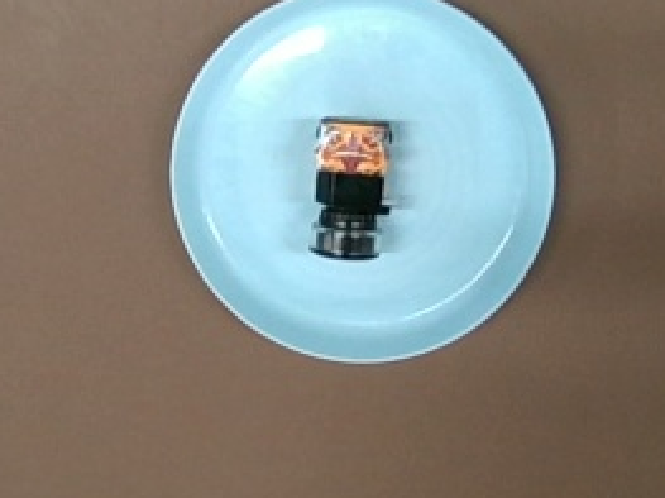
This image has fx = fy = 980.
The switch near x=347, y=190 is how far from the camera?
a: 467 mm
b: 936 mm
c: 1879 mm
a
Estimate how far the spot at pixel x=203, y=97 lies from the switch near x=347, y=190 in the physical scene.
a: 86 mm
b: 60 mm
a
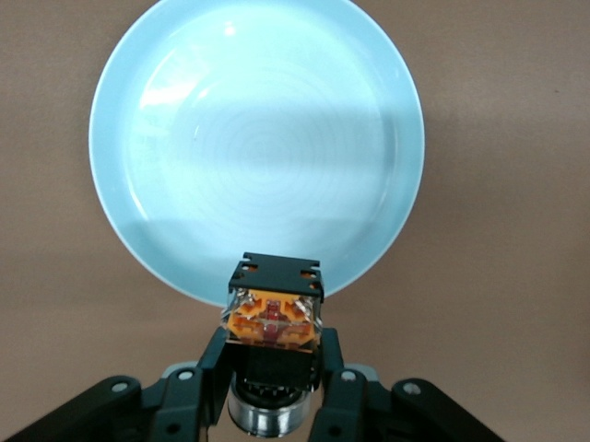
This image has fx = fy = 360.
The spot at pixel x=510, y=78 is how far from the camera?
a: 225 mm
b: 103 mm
a
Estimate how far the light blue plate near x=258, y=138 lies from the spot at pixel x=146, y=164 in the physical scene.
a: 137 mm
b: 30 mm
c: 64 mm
c
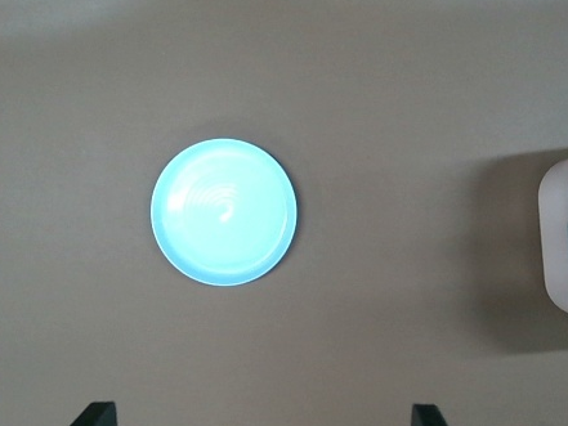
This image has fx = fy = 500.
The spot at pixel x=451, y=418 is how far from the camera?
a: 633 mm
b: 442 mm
a
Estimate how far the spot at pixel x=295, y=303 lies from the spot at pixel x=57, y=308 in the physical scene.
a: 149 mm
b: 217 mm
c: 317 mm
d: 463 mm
c
